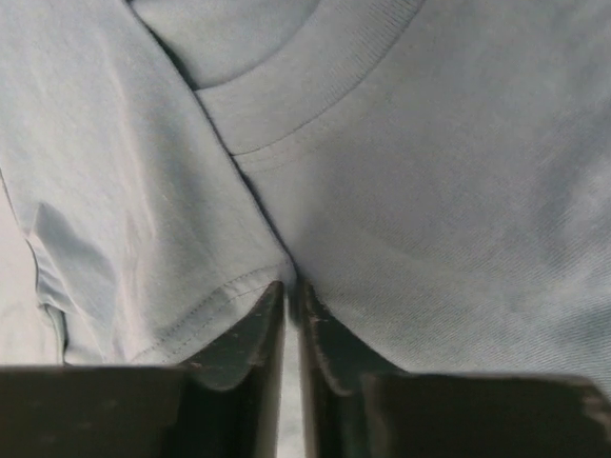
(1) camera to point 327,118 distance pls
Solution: 11.6 centimeters
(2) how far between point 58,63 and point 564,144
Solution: 17.6 centimeters
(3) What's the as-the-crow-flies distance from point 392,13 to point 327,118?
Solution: 3.1 centimeters
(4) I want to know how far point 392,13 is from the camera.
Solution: 9.6 centimeters
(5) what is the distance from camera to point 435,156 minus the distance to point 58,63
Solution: -5.6 centimeters
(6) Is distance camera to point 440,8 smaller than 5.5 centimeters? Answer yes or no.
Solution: no
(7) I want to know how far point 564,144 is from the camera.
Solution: 9.0 centimeters
